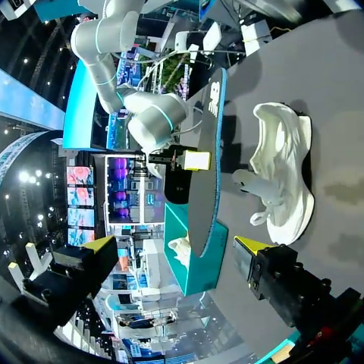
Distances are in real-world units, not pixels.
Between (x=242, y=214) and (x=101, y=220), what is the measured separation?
252.26 inches

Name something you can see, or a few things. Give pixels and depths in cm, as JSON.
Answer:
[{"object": "insole", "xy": [207, 197], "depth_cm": 18.8}]

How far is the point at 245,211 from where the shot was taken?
1.495ft

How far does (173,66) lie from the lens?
215.0cm

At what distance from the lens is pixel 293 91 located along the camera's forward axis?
10.44 inches

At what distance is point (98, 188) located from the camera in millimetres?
5649

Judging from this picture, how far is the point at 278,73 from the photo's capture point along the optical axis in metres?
0.290

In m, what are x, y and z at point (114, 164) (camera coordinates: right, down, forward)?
(-2.615, -0.686, 5.790)

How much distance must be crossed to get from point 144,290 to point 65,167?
17.108 ft

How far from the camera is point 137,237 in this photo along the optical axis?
19.275ft

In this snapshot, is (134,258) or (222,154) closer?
(222,154)

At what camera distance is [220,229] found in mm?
532

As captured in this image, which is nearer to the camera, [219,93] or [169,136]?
[219,93]

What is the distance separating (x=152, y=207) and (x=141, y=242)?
4.826 feet

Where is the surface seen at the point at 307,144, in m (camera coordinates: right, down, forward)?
(0.253, -0.076, 0.245)

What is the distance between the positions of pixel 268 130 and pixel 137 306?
557.3 cm

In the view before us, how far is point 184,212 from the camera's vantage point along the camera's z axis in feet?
2.310

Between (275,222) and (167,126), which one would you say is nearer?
(275,222)
